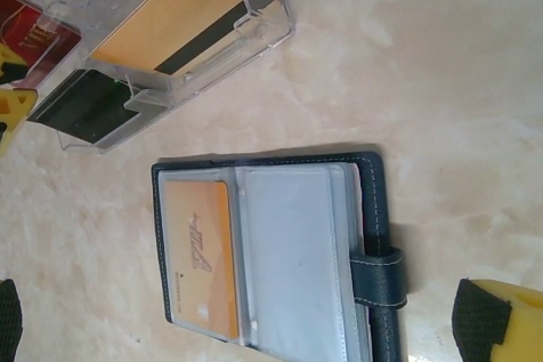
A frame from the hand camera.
Which direction, left or right as seen in the image, should the orange-gold card at <201, 265> be nudged to get it closer to the red card at <5, 14>? -> Left.
If a sheet slid horizontally across the camera's lens and covered the orange-gold card at <201, 265> before the red card at <5, 14>, which side did it come in from, right or left? -> Right.
